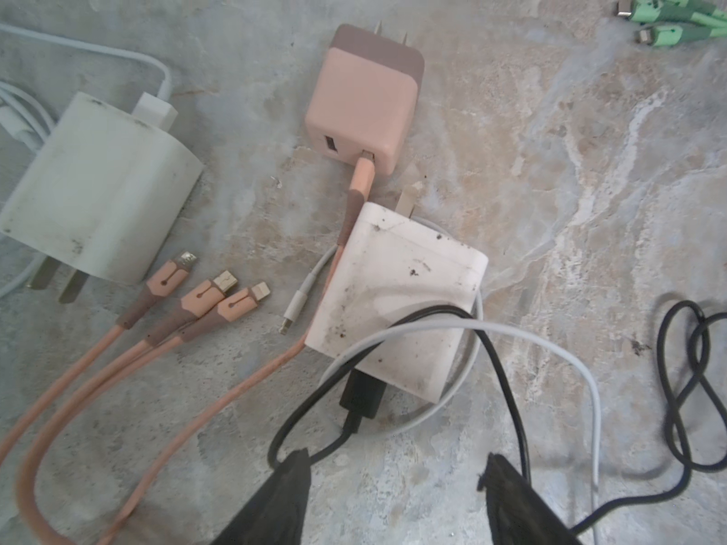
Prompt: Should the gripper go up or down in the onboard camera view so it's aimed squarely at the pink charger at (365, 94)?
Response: up

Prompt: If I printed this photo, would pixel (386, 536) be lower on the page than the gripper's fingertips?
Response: yes

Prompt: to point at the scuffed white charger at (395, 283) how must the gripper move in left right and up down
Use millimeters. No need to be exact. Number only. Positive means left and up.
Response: -1, +39

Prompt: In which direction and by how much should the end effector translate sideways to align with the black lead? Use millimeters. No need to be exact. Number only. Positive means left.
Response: +13

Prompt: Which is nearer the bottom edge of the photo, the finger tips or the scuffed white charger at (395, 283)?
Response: the finger tips

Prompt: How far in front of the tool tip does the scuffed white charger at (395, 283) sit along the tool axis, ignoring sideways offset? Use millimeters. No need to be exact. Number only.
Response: 39

